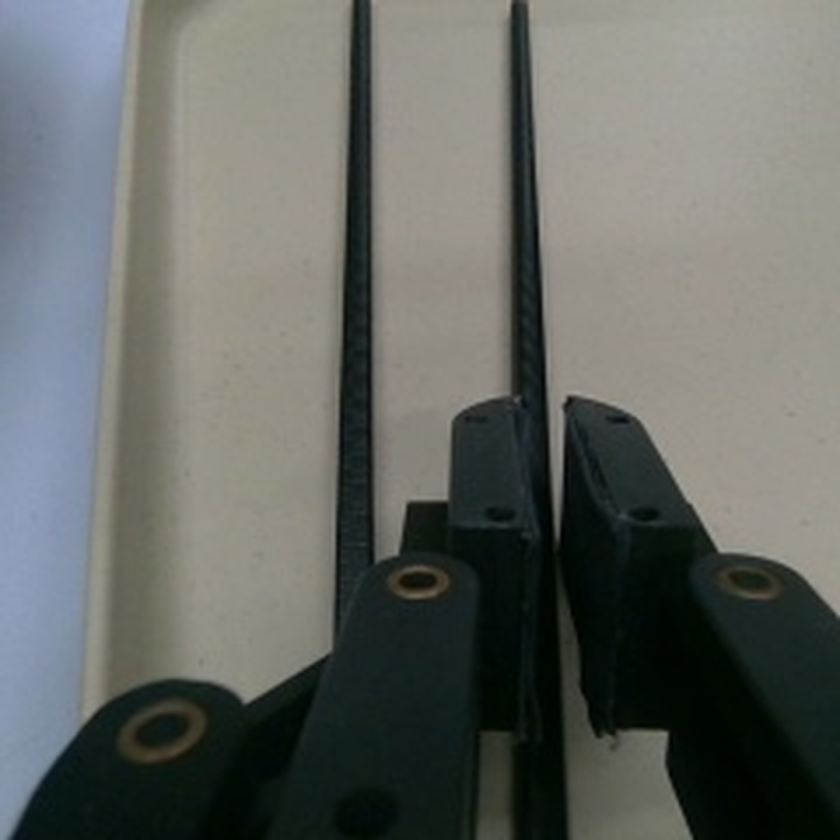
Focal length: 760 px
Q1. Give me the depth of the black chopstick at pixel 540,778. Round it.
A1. Around 10 cm

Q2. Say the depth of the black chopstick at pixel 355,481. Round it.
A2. Around 12 cm

